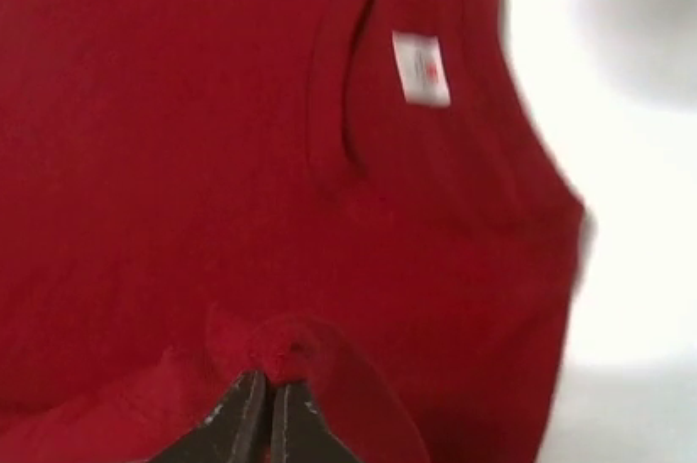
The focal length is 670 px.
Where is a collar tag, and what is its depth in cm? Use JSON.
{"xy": [418, 65], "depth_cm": 28.5}
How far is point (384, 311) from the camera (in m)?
0.289
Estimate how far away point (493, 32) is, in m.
0.269
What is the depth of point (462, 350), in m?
0.273
